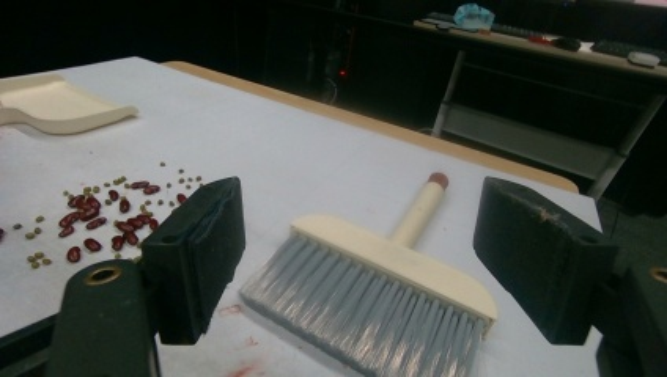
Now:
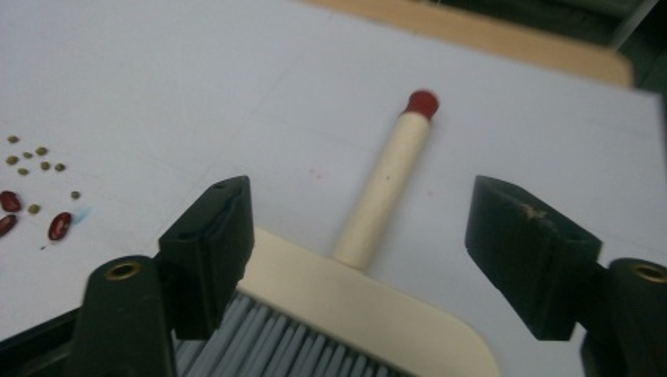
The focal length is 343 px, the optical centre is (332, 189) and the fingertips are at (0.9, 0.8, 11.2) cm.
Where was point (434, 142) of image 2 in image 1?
[446, 204]
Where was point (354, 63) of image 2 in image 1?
[391, 159]
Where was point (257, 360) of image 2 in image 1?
[340, 291]
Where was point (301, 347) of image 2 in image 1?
[370, 283]
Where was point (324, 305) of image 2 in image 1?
[387, 258]
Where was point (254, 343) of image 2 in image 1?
[341, 278]
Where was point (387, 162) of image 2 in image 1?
[419, 201]
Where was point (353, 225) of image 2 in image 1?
[399, 231]
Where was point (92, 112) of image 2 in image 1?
[226, 164]
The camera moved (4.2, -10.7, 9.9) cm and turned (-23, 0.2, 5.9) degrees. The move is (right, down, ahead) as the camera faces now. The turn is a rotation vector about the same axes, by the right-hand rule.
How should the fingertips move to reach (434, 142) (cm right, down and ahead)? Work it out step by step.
Match in image 1: (446, 204)
Lens distortion: small
With the camera's turn undone = (446, 204) rotated by (23, -0.2, -5.9) degrees = (447, 48)
Parallax in y = 48 - 142 = -94 px
Pixels from centre = 48 - 189 = -141 px
Depth = (focal length * move down - pixels from centre * move ahead) / parallax = (343 * (-10.7) - (-141) * 9.9) / (-94) = (-3670.1 - (-1395.9)) / (-94) = -2274.2 / (-94) = 24.2 cm
Right of the camera ≈ 7.3 cm
Down from the camera ≈ -3.4 cm
From the fingertips = (right, down, depth) - fingertips = (7.3, -3.4, 24.2) - (0.9, 0.8, 11.2) = (6.4, -4.2, 13.0) cm
Would closing now pinch that exact spot? no
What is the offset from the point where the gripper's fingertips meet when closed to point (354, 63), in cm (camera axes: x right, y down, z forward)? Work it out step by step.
Match in image 1: (391, 159)
Lens distortion: small
With the camera's turn undone = (391, 159) rotated by (23, -0.2, -5.9) degrees = (386, 0)
Parallax in y = 0 - 63 = -63 px
Pixels from centre = 0 - 189 = -189 px
Depth = (focal length * move down - pixels from centre * move ahead) / parallax = (343 * (-10.7) - (-189) * 9.9) / (-63) = (-3670.1 - (-1871.1)) / (-63) = -1799 / (-63) = 28.6 cm
Right of the camera = (x - centre x) * depth / focal length = (354 - 332) * 28.6 / 343 = 1.8 cm
Down from the camera = (y - centre y) * depth / focal length = (63 - 189) * 28.6 / 343 = -10.5 cm
From the fingertips = (right, down, depth) - fingertips = (1.8, -10.5, 28.6) - (0.9, 0.8, 11.2) = (0.9, -11.3, 17.4) cm
Would closing now pinch that exact spot? no
